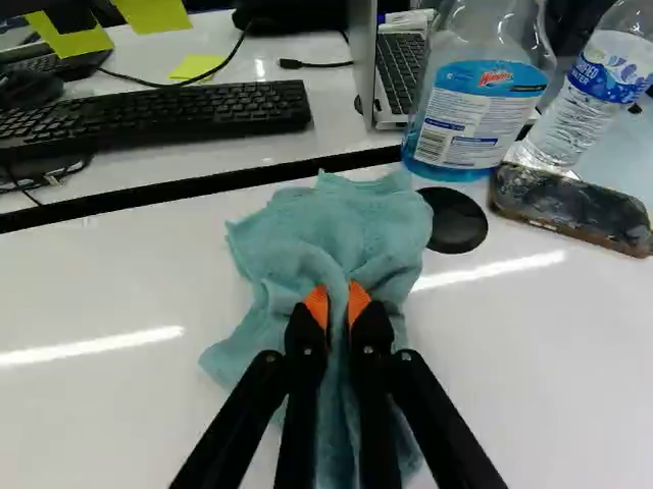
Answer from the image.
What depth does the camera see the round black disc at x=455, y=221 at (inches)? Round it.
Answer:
~10 inches
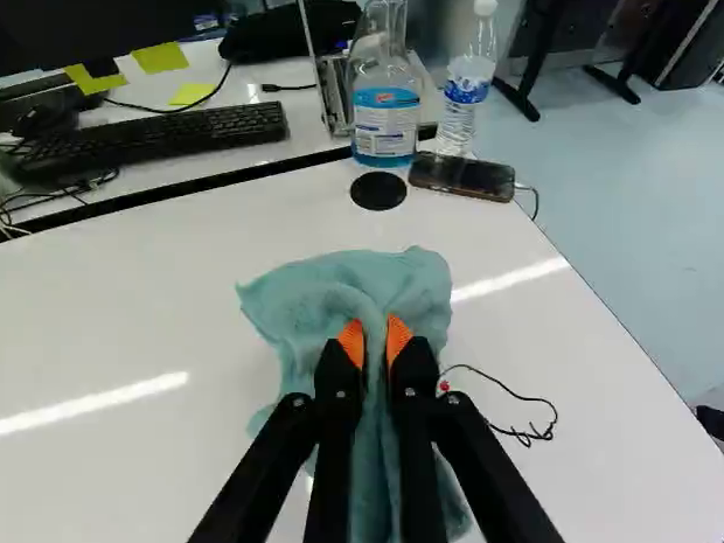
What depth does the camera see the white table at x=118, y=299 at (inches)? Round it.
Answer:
~14 inches
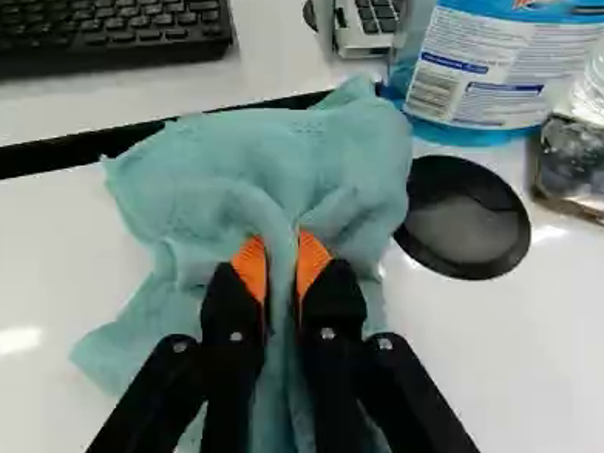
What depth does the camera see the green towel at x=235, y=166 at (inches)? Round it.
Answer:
~7 inches
